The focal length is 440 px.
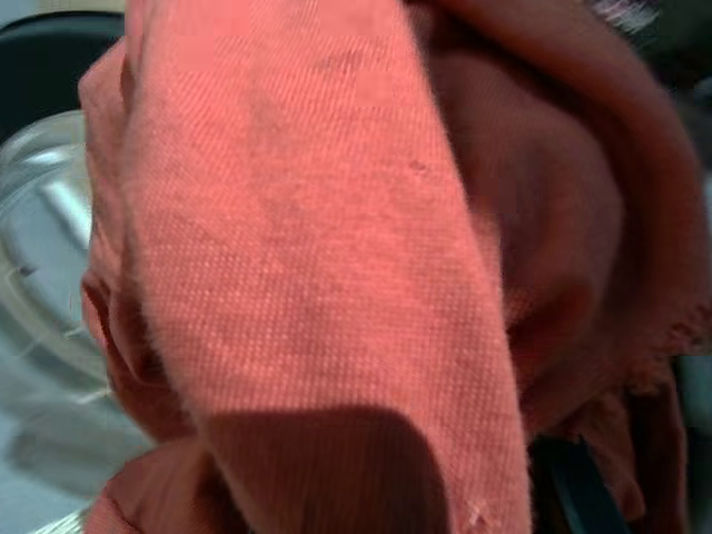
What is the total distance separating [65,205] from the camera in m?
0.320

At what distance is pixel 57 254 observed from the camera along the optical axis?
0.339m

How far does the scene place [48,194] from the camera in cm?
31.6

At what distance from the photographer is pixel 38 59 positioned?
0.276m

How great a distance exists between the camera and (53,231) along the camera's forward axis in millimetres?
331

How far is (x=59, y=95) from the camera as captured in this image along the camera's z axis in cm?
28.9

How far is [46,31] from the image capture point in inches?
10.60

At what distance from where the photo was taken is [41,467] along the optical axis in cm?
58.6

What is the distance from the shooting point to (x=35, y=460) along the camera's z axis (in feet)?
1.904
